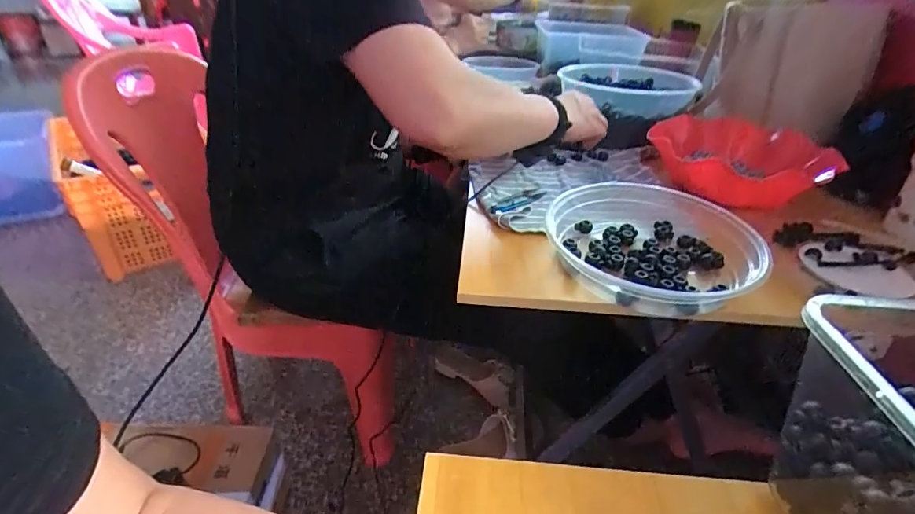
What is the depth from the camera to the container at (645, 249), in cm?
46.1
